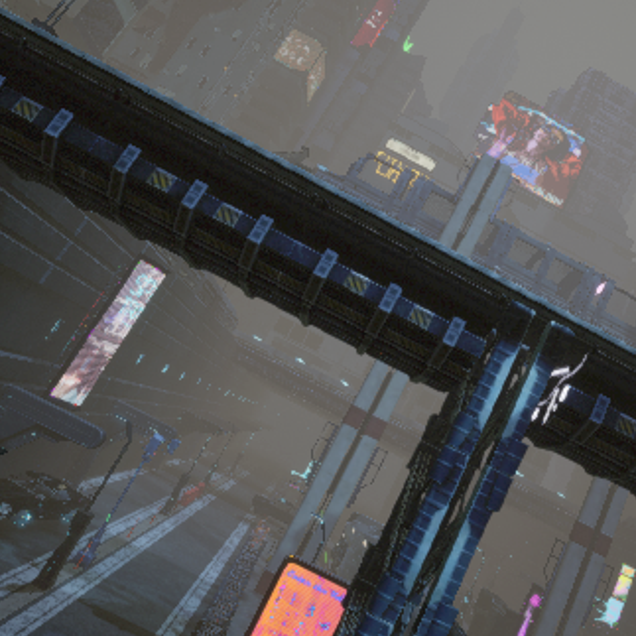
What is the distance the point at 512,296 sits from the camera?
11668 mm

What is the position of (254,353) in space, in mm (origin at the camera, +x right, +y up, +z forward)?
(-5384, -3148, 61545)

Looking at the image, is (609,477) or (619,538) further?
(619,538)

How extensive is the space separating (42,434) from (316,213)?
54.5 feet

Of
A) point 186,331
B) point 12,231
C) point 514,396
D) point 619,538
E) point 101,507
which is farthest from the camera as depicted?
point 619,538

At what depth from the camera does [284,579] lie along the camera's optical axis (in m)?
33.0

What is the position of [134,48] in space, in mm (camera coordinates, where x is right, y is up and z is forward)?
(-17242, 26410, 64012)

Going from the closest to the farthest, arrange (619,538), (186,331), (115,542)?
(115,542) → (186,331) → (619,538)

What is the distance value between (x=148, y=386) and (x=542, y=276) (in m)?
25.1

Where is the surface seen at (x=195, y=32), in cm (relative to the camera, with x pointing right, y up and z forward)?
(-1141, 2787, 6272)

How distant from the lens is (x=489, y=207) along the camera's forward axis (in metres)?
36.3

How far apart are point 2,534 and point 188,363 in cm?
2282

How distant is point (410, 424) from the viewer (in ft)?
246

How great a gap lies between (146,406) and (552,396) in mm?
34645

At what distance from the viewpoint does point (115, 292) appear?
2720 centimetres

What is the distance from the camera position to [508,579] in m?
74.9

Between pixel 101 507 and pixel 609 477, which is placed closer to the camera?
pixel 609 477

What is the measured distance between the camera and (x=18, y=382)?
82.9 ft

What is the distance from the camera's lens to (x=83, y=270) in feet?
80.6

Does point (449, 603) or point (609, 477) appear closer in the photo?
point (449, 603)

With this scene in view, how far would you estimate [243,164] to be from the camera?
11.9 m

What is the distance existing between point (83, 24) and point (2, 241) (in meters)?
32.7

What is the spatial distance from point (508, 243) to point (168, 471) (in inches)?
1340
